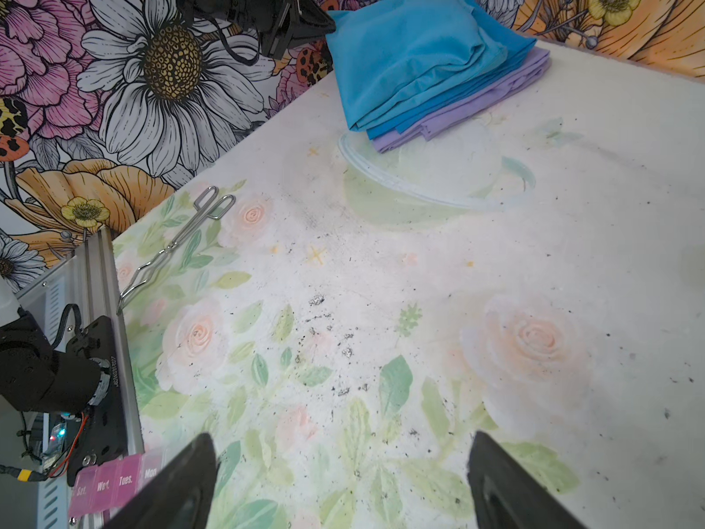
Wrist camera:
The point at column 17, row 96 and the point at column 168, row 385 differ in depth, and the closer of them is the point at column 168, row 385.
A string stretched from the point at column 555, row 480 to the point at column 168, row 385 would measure 389 millimeters.
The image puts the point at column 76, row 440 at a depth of 318 millimeters.
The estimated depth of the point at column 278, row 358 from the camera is 317 millimeters.
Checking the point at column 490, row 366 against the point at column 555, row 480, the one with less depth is the point at column 555, row 480.
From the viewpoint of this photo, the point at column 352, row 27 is 443 millimeters away.
